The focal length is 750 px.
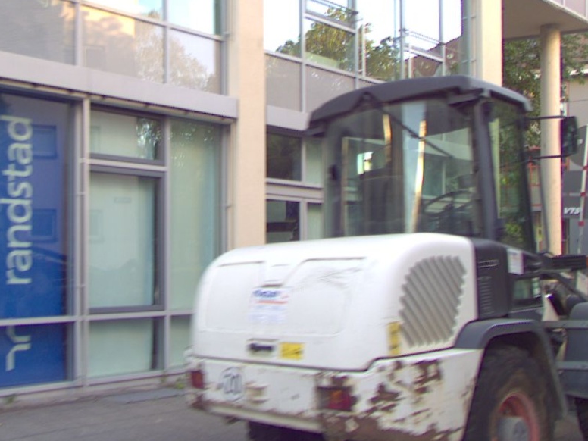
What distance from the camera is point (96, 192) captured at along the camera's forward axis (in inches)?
315

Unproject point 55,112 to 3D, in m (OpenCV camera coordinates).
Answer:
(-2.51, -1.11, 7.69)

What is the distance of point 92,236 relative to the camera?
7968 mm

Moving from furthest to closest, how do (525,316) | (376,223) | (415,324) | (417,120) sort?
(417,120), (376,223), (525,316), (415,324)

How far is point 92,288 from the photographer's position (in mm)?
7914

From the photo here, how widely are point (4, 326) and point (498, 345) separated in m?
4.72

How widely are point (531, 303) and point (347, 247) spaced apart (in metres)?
1.66

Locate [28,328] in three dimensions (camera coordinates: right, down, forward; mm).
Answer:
(-2698, 1063, 7323)

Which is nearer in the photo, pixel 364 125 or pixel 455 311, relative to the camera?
pixel 455 311

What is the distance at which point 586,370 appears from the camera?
6006 millimetres

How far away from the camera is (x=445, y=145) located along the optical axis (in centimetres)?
508

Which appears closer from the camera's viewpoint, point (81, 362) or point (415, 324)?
point (415, 324)

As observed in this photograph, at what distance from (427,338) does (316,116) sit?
6.66ft

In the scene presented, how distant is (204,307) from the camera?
480 centimetres

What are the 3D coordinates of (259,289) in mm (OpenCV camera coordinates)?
(-217, 397, 4577)

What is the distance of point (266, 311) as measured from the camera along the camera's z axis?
14.6ft

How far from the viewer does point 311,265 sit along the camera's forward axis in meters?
4.41

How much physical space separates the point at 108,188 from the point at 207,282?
3.66 meters

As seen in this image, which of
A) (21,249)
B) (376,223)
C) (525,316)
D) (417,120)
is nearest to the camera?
(525,316)

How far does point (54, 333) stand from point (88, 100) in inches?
93.4

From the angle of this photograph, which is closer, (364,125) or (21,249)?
(364,125)

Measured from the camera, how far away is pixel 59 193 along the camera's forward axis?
25.1 ft

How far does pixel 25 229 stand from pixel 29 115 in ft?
3.72
